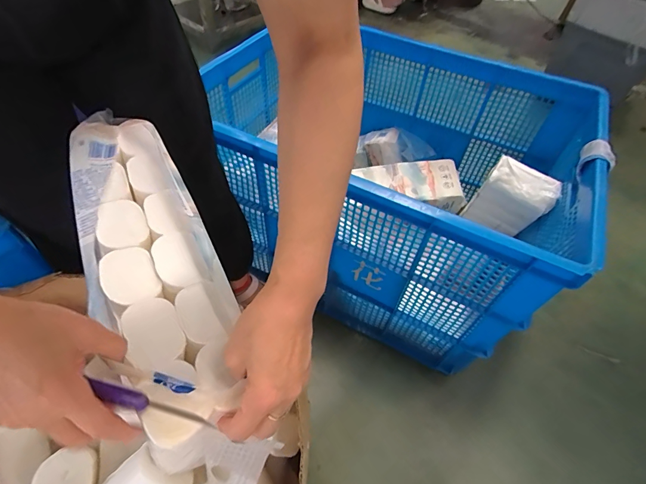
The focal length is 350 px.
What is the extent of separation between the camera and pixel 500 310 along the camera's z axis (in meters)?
0.608

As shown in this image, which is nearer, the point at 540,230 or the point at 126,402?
the point at 126,402

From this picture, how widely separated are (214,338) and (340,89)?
241mm

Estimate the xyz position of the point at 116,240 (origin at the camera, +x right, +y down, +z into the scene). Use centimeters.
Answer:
(-20.7, -0.1, 35.3)

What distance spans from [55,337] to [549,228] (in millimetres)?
751

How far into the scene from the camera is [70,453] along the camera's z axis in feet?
1.211

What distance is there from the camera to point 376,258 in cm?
69.4

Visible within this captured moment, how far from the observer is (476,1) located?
5.630 ft

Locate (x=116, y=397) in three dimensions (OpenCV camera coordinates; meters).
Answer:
(-0.152, 0.115, 0.261)

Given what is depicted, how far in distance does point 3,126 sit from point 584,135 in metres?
0.906

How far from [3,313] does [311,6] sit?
287 mm

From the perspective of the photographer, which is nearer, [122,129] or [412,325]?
[122,129]

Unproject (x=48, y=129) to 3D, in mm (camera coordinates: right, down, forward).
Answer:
(-313, -129, 403)

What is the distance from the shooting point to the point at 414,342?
0.852 m

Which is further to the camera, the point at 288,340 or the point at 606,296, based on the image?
the point at 606,296

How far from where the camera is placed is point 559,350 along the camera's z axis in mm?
872

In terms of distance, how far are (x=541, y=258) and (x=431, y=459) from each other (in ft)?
1.797

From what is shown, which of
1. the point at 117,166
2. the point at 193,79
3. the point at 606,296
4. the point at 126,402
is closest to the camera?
the point at 126,402

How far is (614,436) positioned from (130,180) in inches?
41.87

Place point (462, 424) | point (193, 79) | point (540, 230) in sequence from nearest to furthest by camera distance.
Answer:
1. point (193, 79)
2. point (540, 230)
3. point (462, 424)

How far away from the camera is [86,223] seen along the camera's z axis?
1.124ft

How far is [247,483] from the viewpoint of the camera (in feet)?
1.096

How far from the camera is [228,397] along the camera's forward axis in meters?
0.294
